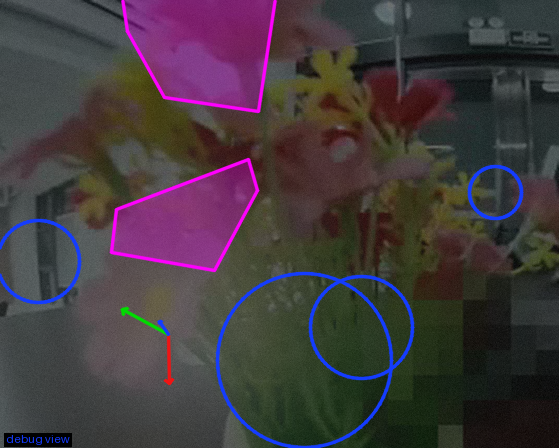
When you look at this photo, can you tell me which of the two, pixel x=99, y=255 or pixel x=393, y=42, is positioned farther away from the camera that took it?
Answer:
Looks like pixel x=99, y=255.
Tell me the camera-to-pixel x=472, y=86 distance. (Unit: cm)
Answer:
Pixel x=472, y=86 sits about 230 centimetres away.
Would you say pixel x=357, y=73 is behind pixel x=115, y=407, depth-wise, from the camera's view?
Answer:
yep
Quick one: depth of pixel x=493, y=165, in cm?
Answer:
I'd estimate 214 centimetres.
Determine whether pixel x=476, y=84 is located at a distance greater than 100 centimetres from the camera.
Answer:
yep
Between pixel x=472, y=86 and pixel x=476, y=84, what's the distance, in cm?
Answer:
Best guess: 4 centimetres.
